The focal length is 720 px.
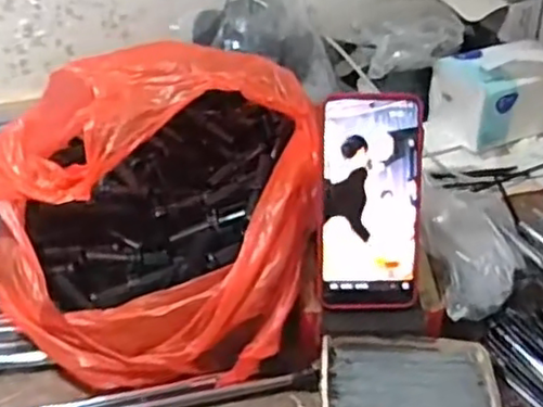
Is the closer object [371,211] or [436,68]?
[371,211]

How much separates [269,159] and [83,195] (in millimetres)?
160

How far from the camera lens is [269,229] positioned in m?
0.549

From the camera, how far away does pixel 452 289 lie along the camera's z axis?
58.4 centimetres

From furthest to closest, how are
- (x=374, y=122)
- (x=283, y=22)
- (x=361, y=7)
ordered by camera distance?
(x=361, y=7)
(x=283, y=22)
(x=374, y=122)

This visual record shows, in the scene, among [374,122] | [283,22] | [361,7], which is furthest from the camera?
[361,7]

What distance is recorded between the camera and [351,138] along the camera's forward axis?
0.541 m

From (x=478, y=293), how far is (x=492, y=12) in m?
0.449

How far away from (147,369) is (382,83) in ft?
1.435

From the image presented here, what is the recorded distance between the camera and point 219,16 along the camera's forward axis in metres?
0.782

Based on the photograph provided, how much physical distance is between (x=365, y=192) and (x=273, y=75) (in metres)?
0.142

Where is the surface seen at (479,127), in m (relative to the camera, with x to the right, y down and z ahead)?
(0.229, -0.083, 0.783)

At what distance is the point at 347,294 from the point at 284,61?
0.298m

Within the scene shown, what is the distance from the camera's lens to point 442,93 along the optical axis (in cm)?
81.9

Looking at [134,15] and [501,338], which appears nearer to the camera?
[501,338]

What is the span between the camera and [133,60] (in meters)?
0.610

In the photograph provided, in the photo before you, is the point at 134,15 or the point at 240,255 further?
the point at 134,15

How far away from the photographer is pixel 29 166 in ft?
1.766

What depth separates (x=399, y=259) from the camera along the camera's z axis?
55.5cm

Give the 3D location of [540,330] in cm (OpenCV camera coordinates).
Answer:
(22.1, 10.4, 58.5)

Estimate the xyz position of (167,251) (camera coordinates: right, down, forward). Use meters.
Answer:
(-0.085, 0.039, 0.599)

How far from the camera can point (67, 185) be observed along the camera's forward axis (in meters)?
0.537

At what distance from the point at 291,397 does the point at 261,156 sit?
0.662 ft
